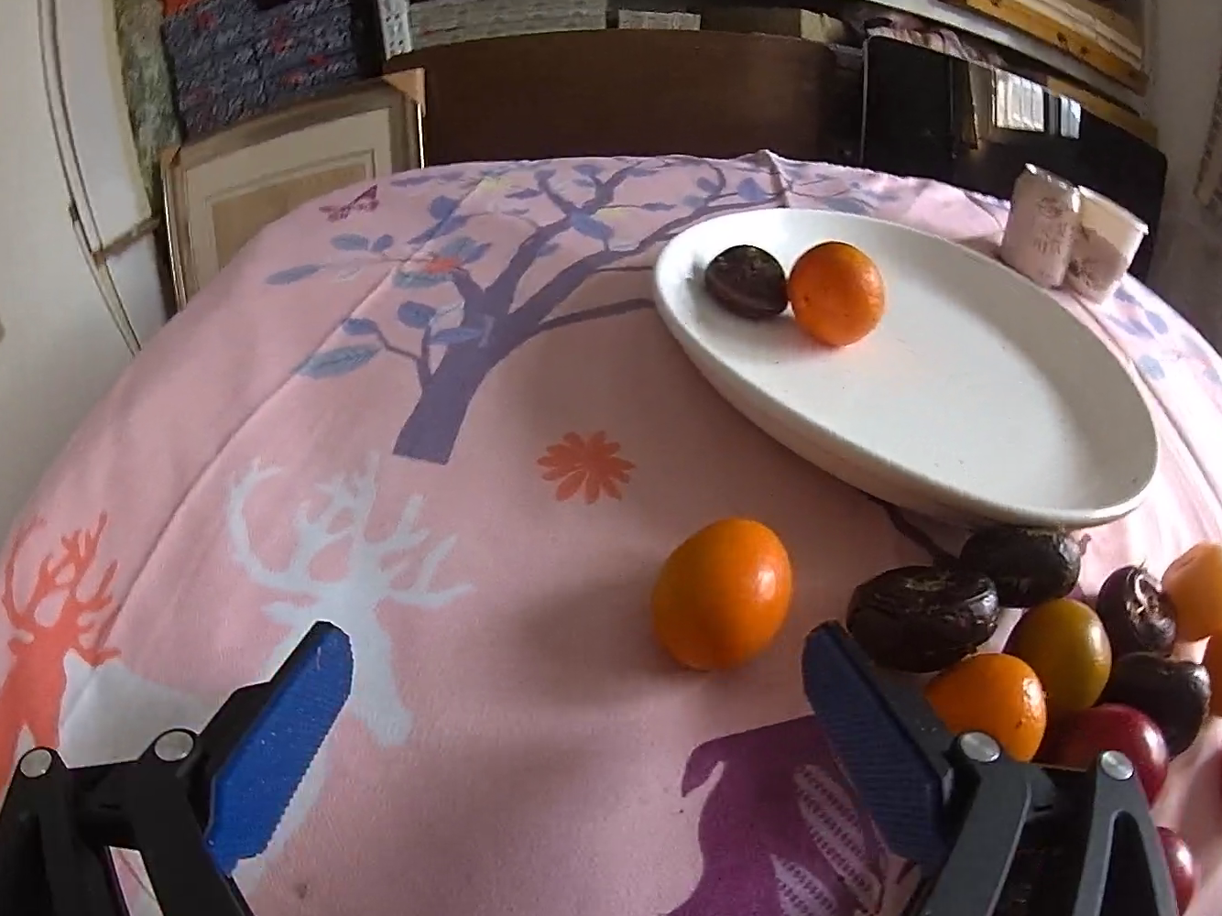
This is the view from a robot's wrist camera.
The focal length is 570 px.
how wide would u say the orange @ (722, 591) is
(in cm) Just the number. 3.8
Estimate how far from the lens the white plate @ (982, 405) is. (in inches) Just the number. 8.2
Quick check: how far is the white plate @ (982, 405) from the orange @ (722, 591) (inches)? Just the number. 7.2
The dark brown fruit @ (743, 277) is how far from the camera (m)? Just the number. 0.242
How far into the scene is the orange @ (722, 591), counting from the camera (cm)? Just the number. 12.4
